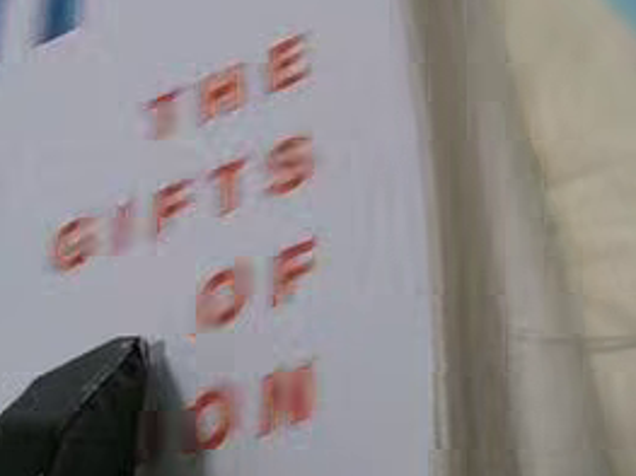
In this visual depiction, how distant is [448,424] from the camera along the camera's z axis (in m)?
0.10

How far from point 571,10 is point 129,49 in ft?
0.21

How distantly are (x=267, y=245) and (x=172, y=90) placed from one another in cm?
3.2

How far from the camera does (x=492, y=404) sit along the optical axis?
0.11 meters

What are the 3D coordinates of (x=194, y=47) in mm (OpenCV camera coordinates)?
(-17, -27, 139)

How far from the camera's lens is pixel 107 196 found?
0.14 metres

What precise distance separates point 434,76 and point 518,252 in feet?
0.08

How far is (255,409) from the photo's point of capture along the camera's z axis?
0.11 m

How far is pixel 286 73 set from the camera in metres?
0.13

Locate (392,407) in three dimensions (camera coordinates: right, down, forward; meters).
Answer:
(0.008, 0.017, 0.101)

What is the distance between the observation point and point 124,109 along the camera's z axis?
14.2 centimetres

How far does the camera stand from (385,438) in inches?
3.91

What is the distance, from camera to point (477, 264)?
4.58 inches

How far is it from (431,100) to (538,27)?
35 millimetres

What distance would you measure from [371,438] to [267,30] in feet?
0.20

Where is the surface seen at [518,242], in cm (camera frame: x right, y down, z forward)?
(2.5, 0.1, 12.1)

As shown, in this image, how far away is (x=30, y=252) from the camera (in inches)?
5.33

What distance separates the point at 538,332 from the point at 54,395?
5.7cm
